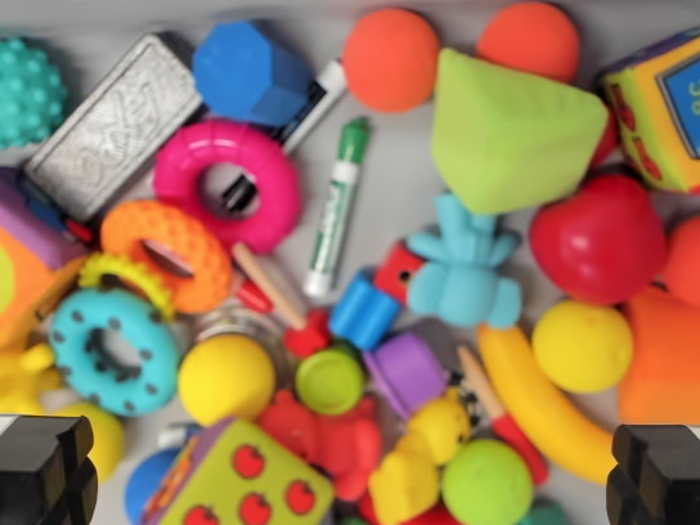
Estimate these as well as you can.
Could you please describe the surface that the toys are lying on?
The toys are spread over a plain, light grey surface.
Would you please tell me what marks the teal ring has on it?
The teal ring has dark spots scattered over it.
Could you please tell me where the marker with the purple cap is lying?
The marker in the upper middle of the photo has a green cap rather than a purple one, and it lies just to the right of the pink ring.
What's farther from the viewpoint: the point seen at 692,97 or the grey embossed block seen at 113,122?
The grey embossed block, I'd say.
The yellow ball seen at 225,377 and the spot at pixel 270,81: distance?
approx 18.6 centimetres
What's the range from the camera to the yellow toy banana seen at 538,405?
Estimated at 43.7 centimetres.
How far is it from the yellow toy banana seen at 538,405 over to the point seen at 692,97?
Roughly 21.2 centimetres.
